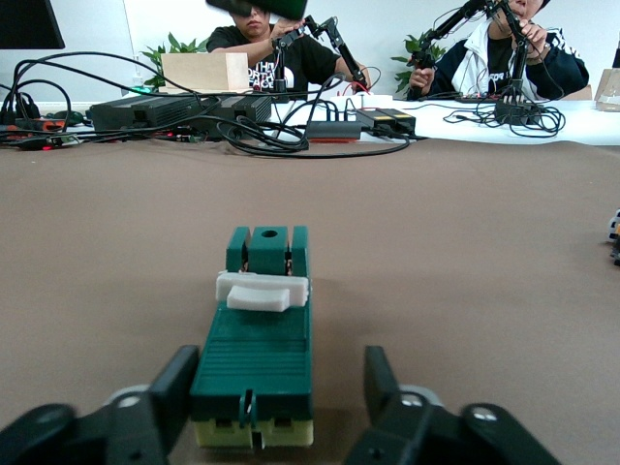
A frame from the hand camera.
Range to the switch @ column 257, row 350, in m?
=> Approximately 0.15 m.
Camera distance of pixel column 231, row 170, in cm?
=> Roughly 48 cm from the viewpoint.
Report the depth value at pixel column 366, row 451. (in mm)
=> Somewhere near 84 mm.
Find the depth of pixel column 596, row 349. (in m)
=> Around 0.19 m.
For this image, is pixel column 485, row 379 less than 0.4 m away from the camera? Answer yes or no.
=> Yes.
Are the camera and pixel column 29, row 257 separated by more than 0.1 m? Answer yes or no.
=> Yes.
